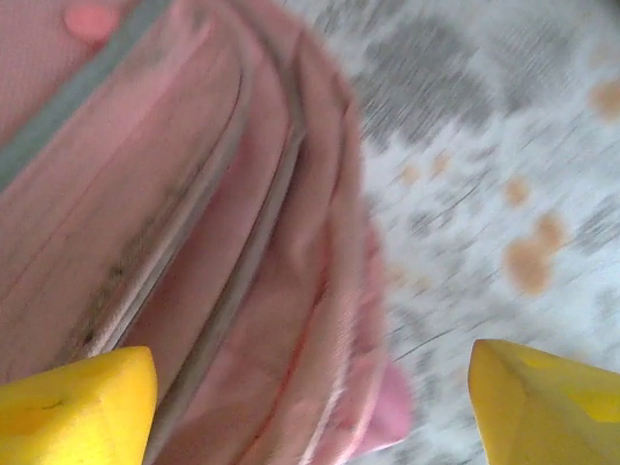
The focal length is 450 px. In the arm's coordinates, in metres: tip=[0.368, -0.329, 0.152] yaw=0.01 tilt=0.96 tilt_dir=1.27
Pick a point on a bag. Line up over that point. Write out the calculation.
Bag: at (144, 145)
Spot straight below the gripper: (238, 383)
Error right in the image ≈ -0.039 m
Error up in the image ≈ 0.069 m
Image right, in the arm's axes = (cos(yaw), sin(yaw)) = (cos(0.01), sin(0.01)) = (1.000, 0.010)
Image up, in the arm's axes = (-sin(yaw), cos(yaw)) = (-0.010, 1.000)
Move = error right × image right + error up × image up = -0.039 × (1.000, 0.010) + 0.069 × (-0.010, 1.000) = (-0.040, 0.069) m
New position = tip + move = (0.368, -0.329) + (-0.040, 0.069) = (0.328, -0.260) m
Length of the move = √((-0.040)² + 0.069²) = 0.080 m
Lined up already (within 0.02 m)? 0.080 ≥ 0.02, so no
